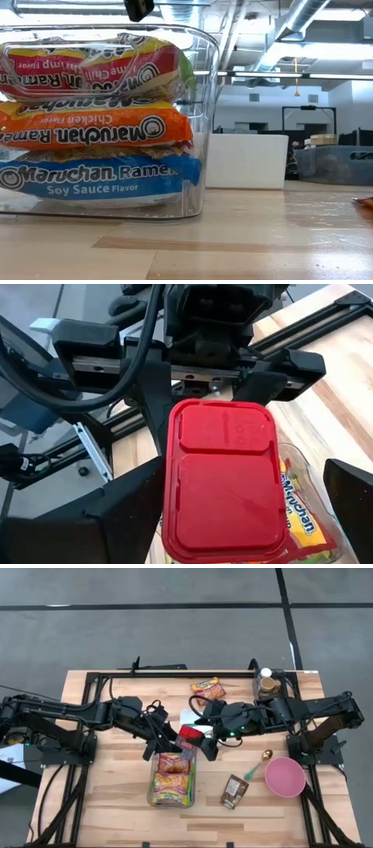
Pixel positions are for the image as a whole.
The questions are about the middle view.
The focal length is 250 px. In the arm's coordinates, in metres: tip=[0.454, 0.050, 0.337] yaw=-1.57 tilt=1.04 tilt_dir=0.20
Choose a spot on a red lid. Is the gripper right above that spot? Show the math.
Red lid: pixel (221, 477)
Spot straight below the gripper: (249, 468)
Offset right in the image ≈ -0.009 m
Offset up in the image ≈ -0.009 m
Image right, in the arm's axes = (cos(yaw), sin(yaw)) = (cos(-1.57), sin(-1.57)) = (0.001, -1.000)
Image up, in the arm's axes = (-sin(yaw), cos(yaw)) = (1.000, 0.001)
Move = offset right × image right + offset up × image up = -0.009 × (0.001, -1.000) + (-0.009) × (1.000, 0.001) = (-0.009, 0.009) m
Target = tip + move = (0.454, 0.050) + (-0.009, 0.009) = (0.445, 0.059) m
Distance to move = √((-0.009)² + 0.009²) = 0.013 m
Lined up (within 0.02 m)? 0.013 < 0.02, so yes
